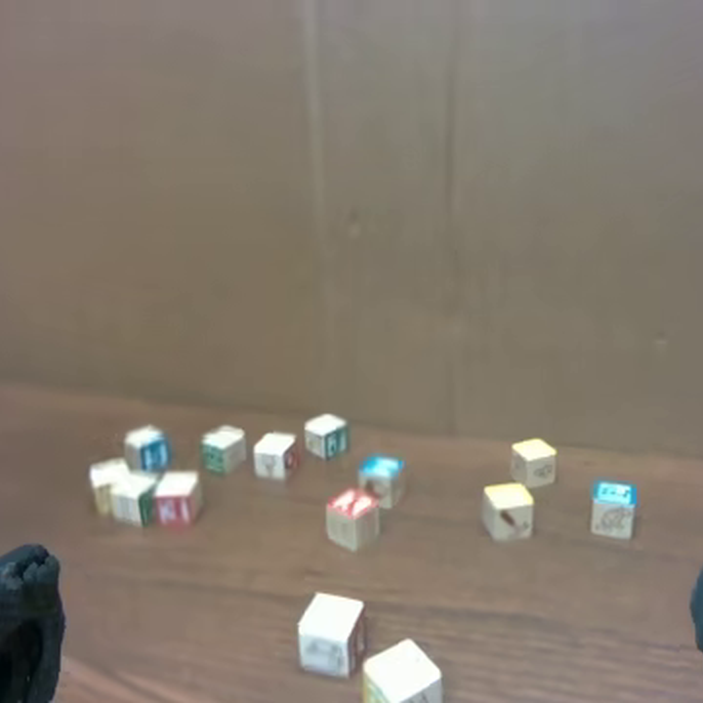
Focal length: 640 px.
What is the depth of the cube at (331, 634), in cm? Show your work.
Physical size ≈ 4.0 cm
Edge pixels: (297, 628), (364, 641)
Size in the image = √((364 - 297)² + (641 - 628)²) = 68 px
Depth = focal length · physical size / size in the image = 640 · 4.0 / 68 = 37.6 cm
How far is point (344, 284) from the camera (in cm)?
66.9
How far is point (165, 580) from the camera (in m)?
0.45
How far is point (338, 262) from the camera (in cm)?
66.4
